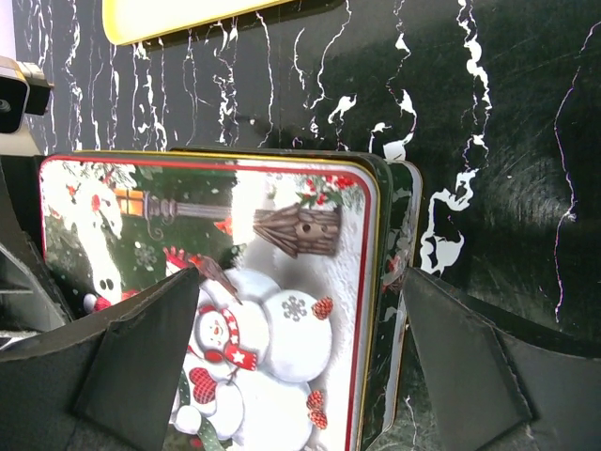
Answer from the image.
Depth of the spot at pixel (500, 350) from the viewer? 7.7 cm
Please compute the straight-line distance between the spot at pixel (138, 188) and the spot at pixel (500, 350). 15.5 cm
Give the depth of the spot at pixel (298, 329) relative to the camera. 14.8 cm
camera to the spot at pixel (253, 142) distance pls 28.3 cm
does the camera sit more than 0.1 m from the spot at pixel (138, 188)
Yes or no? Yes
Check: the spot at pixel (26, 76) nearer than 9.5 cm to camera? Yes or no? No
